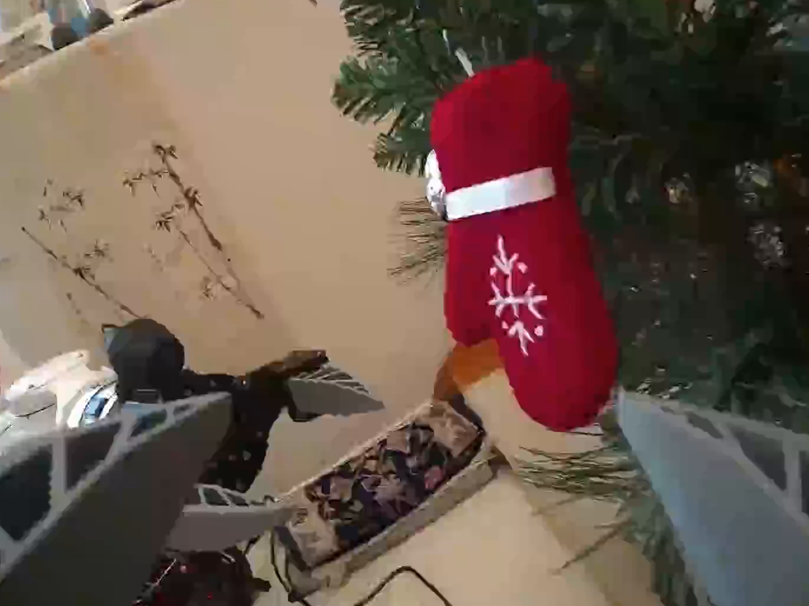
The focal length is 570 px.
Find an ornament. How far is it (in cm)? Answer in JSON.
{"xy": [520, 275], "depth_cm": 19.4}
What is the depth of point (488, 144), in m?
0.190
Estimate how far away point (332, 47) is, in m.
1.486
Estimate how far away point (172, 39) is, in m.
1.371
